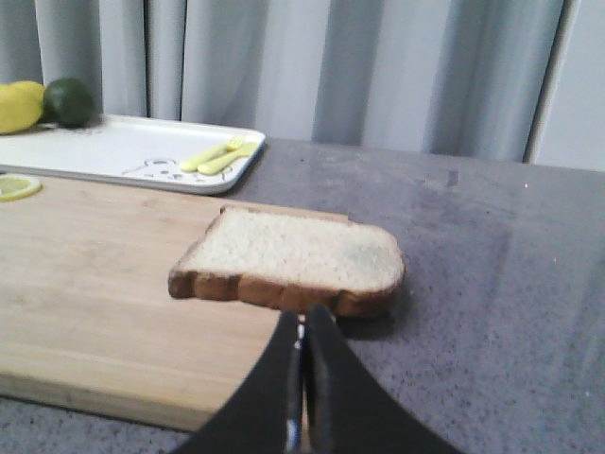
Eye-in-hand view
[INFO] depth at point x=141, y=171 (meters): 0.522
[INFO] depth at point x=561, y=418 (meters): 0.233
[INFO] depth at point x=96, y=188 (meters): 0.429
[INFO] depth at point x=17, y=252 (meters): 0.311
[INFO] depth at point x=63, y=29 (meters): 0.743
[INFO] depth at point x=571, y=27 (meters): 0.638
